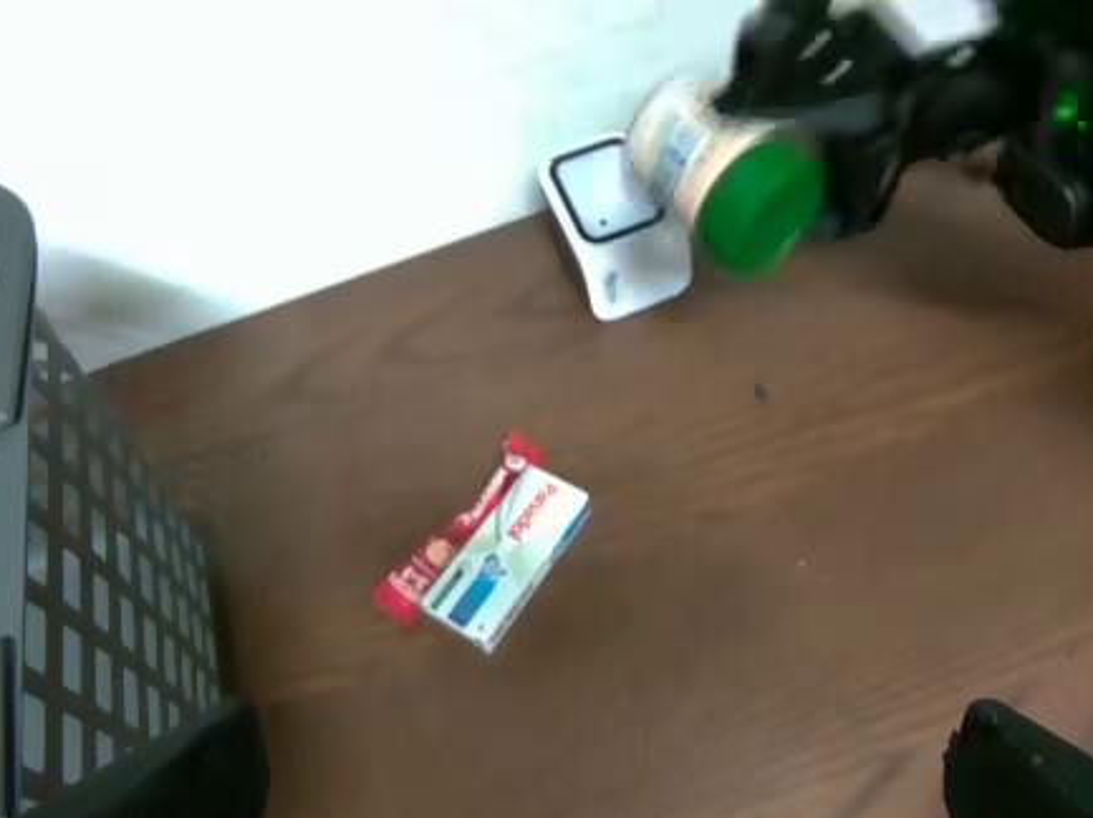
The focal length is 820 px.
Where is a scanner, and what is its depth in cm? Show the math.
Location: (602, 208)
Endpoints: (587, 145), (653, 304)
Apparent size = sqrt((653 - 587)^2 + (304 - 145)^2) = 172 px
Actual size ≈ 13.5 cm
Depth = focal length * actual size / apparent size = 820 * 13.5 / 172 = 64.4 cm
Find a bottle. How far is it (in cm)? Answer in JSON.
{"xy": [718, 175], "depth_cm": 38.0}
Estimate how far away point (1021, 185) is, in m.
0.421
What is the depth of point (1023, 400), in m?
0.591
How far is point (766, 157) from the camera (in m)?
0.377
